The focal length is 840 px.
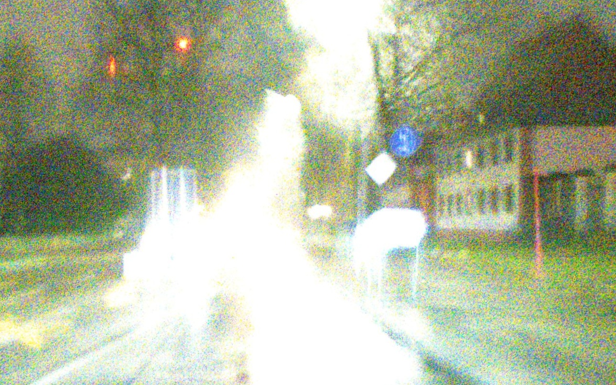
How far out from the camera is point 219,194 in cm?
2489

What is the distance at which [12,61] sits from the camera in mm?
52488

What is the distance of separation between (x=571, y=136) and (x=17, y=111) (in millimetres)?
33718

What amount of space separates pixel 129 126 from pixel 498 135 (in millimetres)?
24743

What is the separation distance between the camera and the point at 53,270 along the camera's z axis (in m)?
27.5

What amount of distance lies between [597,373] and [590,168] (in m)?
43.1

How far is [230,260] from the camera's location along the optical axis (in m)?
24.9

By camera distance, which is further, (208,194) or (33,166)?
(33,166)

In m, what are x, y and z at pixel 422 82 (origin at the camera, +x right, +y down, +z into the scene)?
(3.13, -2.87, 23.70)

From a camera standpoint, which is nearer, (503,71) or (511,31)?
(503,71)

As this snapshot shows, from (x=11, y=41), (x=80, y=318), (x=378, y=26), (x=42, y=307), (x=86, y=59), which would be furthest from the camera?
(x=11, y=41)

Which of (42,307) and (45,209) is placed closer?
(42,307)

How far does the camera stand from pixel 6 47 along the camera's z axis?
174 ft

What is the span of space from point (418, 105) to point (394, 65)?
3.51ft

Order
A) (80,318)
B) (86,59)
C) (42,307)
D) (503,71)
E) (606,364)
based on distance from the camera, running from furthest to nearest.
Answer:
(86,59) → (503,71) → (42,307) → (80,318) → (606,364)

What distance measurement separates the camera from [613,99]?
5059 centimetres

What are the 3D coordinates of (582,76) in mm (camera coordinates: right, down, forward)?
(16172, -6511, 51609)

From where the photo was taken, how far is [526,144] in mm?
49242

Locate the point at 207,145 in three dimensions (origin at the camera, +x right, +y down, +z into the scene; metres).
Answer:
(-2.97, -1.34, 24.94)

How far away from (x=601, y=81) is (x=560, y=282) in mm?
35543

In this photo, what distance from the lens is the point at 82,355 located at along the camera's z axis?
9848 millimetres

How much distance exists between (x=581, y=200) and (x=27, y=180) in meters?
34.9

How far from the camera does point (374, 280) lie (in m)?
20.8
